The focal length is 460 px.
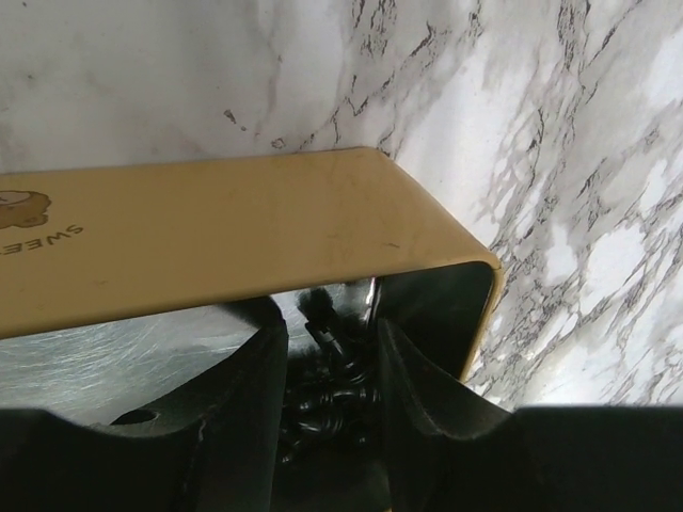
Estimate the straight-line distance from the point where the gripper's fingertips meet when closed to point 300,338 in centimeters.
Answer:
1.5

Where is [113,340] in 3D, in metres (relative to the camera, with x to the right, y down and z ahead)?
(-0.063, 0.023, 0.128)

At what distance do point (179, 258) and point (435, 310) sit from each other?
0.07 m

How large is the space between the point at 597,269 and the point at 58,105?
0.22 metres

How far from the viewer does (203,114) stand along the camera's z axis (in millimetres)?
103

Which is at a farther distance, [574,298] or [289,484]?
[574,298]

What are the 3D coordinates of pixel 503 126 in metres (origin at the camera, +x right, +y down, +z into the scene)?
(0.049, -0.039, 0.140)

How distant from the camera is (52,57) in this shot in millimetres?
87

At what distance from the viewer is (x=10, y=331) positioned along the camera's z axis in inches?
2.41

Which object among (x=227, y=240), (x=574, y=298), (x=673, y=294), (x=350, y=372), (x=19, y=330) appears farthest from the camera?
(x=673, y=294)

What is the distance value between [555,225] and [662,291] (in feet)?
0.44

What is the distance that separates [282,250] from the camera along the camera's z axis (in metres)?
0.08

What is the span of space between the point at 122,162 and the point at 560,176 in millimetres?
142

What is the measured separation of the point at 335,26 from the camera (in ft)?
0.34

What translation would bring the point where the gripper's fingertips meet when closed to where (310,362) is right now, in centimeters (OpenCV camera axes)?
(-0.7, 1.8, 1.7)

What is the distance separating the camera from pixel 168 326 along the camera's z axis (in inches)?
5.22

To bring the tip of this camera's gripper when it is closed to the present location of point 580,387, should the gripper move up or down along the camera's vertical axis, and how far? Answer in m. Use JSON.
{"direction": "down", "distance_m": 0.067}

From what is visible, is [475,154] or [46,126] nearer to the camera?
[46,126]

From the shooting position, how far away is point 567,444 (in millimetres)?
32

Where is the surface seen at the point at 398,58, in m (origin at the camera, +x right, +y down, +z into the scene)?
(0.014, -0.049, 0.114)

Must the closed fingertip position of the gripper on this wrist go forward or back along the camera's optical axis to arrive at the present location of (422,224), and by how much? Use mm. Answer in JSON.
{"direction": "back", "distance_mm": 53}

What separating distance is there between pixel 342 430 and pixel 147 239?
116 millimetres

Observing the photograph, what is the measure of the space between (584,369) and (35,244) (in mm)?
301

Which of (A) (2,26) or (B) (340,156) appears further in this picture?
(B) (340,156)

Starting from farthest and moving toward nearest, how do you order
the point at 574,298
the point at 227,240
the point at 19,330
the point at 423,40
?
1. the point at 574,298
2. the point at 423,40
3. the point at 227,240
4. the point at 19,330

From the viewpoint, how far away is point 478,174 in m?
0.15

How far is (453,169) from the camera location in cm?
14.2
